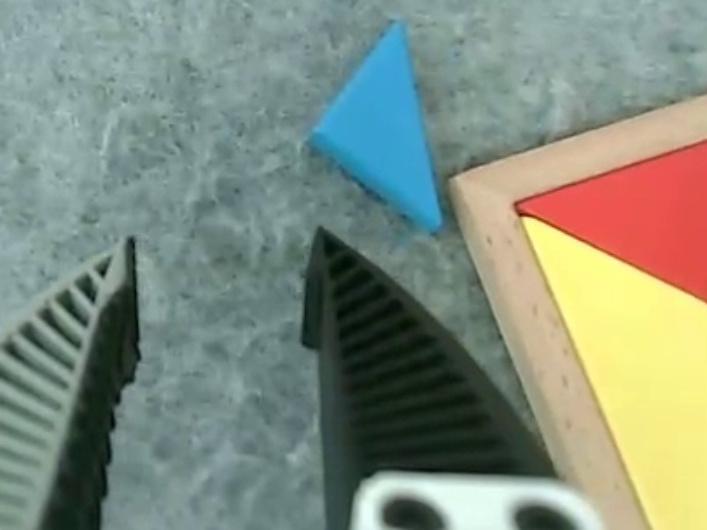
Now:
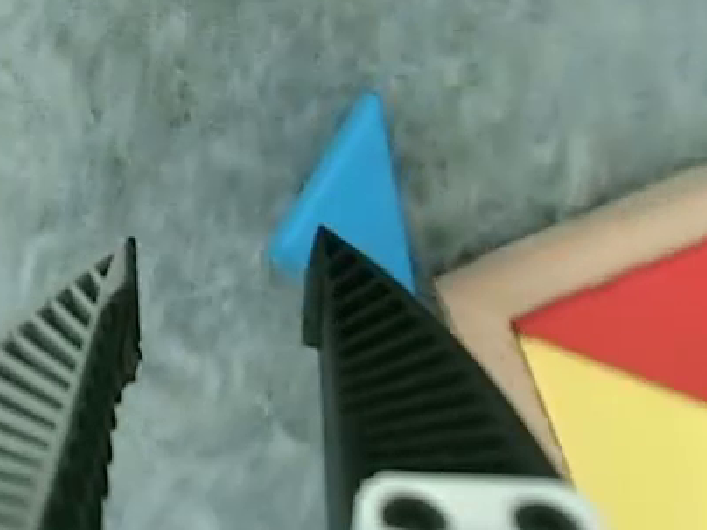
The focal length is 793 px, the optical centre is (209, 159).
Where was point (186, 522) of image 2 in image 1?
[222, 390]
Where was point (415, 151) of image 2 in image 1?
[428, 82]
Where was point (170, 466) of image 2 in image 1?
[211, 330]
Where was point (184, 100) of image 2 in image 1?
[245, 20]
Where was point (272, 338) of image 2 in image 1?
[309, 221]
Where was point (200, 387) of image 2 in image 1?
[243, 258]
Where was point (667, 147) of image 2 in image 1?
[630, 97]
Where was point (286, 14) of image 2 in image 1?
out of view
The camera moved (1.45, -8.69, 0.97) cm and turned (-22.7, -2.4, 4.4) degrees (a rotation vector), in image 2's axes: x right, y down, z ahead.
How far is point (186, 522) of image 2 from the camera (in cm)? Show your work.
Same point in image 1: (222, 390)
Lens distortion: small
Without the rotation = (222, 390) rotated by (22.7, 2.4, -4.4) degrees = (260, 67)
Shift in y = 67 - 522 = -455 px
Pixels from centre = 67 - 159 = -92 px
Depth = (focal length * move down - pixels from centre * move ahead) / shift = (793 * (-8.69) - (-92) * 0.97) / (-455) = (-6891.17 - (-89.24)) / (-455) = -6801.93 / (-455) = 14.9 cm
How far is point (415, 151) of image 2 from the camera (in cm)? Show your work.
Same point in image 1: (428, 82)
Lens distortion: small
Without the rotation = (428, 82) rotated by (22.7, 2.4, -4.4) degrees = (476, -292)
Shift in y = -292 - 151 = -443 px
Pixels from centre = -292 - 159 = -451 px
Depth = (focal length * move down - pixels from centre * move ahead) / shift = (793 * (-8.69) - (-451) * 0.97) / (-443) = (-6891.17 - (-437.47)) / (-443) = -6453.7 / (-443) = 14.6 cm
